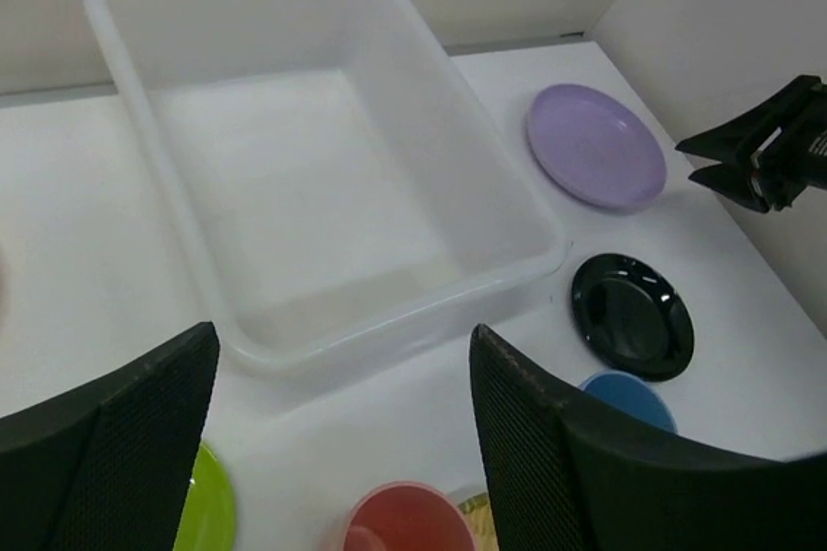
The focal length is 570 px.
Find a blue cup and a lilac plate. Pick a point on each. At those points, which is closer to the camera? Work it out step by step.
Blue cup: at (621, 390), depth ≈ 44.3 cm
Lilac plate: at (589, 141), depth ≈ 75.7 cm
Compare the depths: 44.3 < 75.7
Closer: blue cup
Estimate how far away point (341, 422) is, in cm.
48.3
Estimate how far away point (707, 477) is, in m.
0.045
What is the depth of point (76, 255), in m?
0.488
